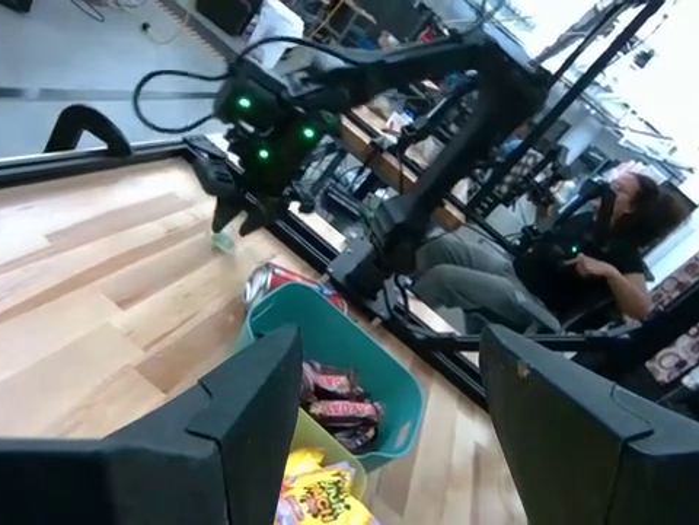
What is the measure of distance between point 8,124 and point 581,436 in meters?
2.47

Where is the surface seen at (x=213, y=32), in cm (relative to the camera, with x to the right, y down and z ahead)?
(-142.2, -239.9, 493.9)

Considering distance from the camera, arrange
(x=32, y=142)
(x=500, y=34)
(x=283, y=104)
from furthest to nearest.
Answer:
(x=32, y=142)
(x=500, y=34)
(x=283, y=104)

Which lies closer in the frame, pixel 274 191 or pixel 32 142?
pixel 274 191

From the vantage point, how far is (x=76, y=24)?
313.0 cm

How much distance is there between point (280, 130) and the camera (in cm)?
56.4

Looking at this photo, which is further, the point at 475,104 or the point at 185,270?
the point at 475,104

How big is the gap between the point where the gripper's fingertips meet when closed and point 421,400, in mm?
436

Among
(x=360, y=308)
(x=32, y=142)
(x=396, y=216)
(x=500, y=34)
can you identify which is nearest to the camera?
(x=500, y=34)

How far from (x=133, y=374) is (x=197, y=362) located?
0.07 m

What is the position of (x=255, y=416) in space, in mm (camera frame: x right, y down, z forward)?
(-14, 23, 69)

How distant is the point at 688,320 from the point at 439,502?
0.43 meters

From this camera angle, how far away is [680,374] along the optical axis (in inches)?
117.97

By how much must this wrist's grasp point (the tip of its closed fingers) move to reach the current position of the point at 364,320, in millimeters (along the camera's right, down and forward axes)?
(13, 71, 639)

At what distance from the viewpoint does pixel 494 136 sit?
2.087ft

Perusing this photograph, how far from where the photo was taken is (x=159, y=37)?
3.97 m

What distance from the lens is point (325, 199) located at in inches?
114.27

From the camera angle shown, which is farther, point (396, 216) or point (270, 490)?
point (396, 216)

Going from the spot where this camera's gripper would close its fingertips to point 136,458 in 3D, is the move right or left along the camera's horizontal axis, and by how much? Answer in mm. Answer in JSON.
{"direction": "left", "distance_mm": 29}

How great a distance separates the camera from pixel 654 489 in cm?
5.4

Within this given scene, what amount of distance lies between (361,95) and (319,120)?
57 mm

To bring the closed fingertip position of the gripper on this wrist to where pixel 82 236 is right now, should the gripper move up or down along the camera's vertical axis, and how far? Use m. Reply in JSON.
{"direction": "up", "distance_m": 0.047}

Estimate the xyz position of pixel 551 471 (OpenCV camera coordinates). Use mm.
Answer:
(33, 34, 75)

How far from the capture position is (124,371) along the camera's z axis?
1.380 feet

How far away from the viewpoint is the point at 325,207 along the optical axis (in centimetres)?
292.0

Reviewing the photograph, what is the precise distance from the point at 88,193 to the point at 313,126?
0.28 metres

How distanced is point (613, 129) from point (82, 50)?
4.52 meters
